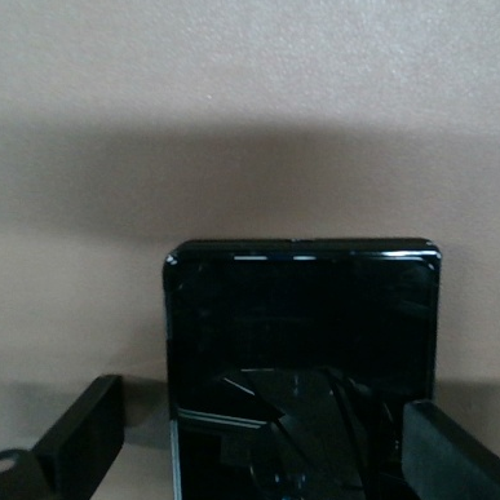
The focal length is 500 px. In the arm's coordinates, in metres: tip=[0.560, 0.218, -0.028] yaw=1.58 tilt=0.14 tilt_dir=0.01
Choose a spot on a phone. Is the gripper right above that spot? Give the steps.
Phone: at (304, 314)
Where the gripper would land: (269, 391)
Gap right in the picture ≈ 0.011 m
Gap up in the picture ≈ 0.041 m
Picture right, in the arm's axes = (cos(yaw), sin(yaw)) = (cos(1.58), sin(1.58)) = (-0.009, 1.000)
Picture up, in the arm's axes = (-sin(yaw), cos(yaw)) = (-1.000, -0.009)
Move = gap right × picture right + gap up × picture up = 0.011 × (-0.009, 1.000) + 0.041 × (-1.000, -0.009) = (-0.041, 0.011) m
Goal = tip + move = (0.560, 0.218) + (-0.041, 0.011) = (0.519, 0.229) m
Distance to move = √((-0.041)² + 0.011²) = 0.042 m
Lined up (within 0.02 m)? 0.042 ≥ 0.02, so no
